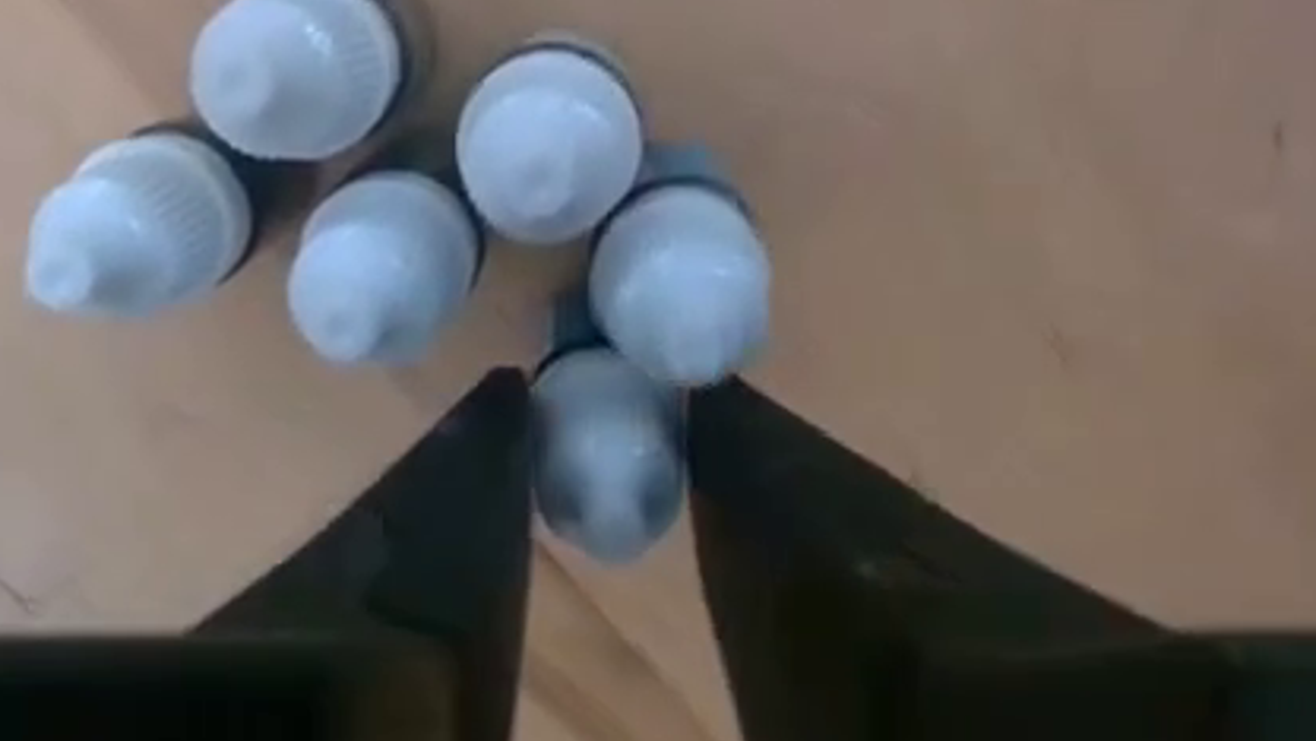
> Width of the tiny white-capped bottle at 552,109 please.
Something like 1.9 cm.
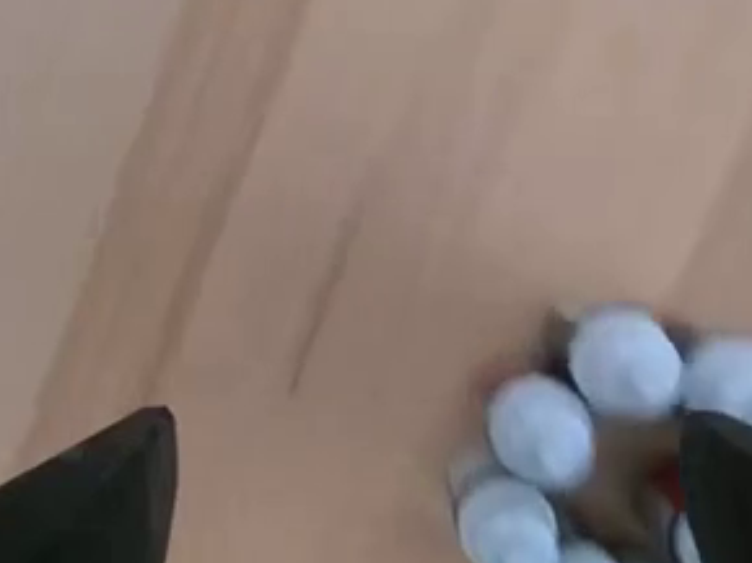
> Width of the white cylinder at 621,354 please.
Something like 1.9 cm.
